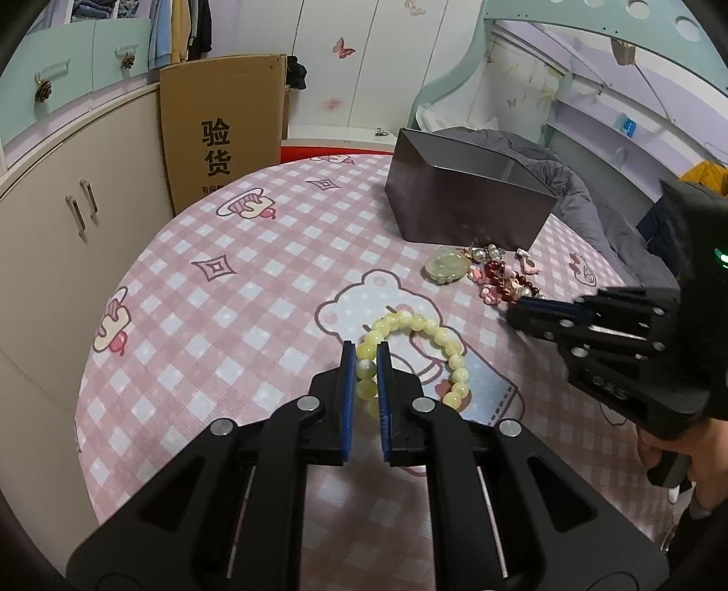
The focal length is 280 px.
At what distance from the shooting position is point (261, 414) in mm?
112

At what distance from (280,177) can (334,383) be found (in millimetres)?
236

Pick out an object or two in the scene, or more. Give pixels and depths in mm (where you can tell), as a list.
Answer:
- yellow bracelet (423, 352)
- pink checked bed cover (255, 282): 166 mm

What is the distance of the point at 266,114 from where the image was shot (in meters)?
0.784

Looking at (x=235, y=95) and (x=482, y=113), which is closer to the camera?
(x=235, y=95)

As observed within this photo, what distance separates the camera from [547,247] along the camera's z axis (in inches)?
10.81

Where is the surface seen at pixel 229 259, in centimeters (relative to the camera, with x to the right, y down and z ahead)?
(-9.3, -1.4, 17.5)

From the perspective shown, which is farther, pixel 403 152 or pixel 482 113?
pixel 482 113

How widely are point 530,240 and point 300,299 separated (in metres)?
0.222

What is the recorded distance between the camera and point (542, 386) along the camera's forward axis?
147 millimetres

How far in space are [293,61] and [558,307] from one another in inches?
54.50

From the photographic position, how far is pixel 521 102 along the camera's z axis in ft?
4.948

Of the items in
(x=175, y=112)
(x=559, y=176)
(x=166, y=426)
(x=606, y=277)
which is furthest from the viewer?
(x=559, y=176)

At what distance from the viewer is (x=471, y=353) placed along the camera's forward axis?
158 millimetres

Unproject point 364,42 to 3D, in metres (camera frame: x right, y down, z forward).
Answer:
(-0.012, -1.320, 1.140)

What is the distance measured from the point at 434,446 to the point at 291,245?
0.545 ft

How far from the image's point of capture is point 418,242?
227 mm

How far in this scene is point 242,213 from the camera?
0.212 metres
